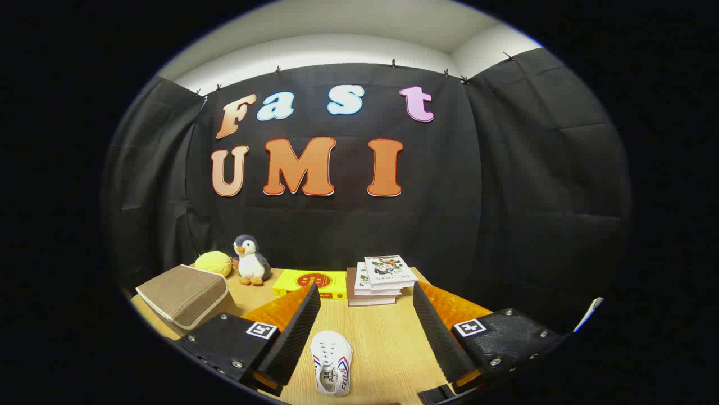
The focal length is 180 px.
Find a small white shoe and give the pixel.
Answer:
(332, 363)

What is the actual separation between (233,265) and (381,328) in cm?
61.9

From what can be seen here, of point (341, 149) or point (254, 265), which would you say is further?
point (341, 149)

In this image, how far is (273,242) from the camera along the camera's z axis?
0.839 m

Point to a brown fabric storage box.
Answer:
[182, 295]

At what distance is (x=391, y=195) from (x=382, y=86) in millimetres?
712

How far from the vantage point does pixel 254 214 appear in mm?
826

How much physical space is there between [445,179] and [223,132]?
1331 millimetres

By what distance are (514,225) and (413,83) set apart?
105.9cm

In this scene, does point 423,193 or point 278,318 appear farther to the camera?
point 423,193

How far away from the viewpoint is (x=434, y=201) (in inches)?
33.62

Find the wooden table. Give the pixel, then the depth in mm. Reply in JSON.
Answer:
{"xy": [387, 337], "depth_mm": 332}

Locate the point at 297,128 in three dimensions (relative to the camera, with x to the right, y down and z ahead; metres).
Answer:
(-0.346, -0.472, 0.803)

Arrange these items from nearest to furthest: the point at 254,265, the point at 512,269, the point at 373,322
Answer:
the point at 373,322 < the point at 254,265 < the point at 512,269

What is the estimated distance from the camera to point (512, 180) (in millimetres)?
714

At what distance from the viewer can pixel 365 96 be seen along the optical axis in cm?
80.5

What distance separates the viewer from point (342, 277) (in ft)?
2.042

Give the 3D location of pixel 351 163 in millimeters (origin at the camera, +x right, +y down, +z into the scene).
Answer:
(-70, -247, 828)

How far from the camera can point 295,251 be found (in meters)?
0.846

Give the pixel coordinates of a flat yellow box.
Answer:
(310, 283)

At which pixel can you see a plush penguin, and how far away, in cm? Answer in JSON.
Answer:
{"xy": [250, 261], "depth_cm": 57.5}

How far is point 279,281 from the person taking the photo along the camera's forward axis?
0.542 m
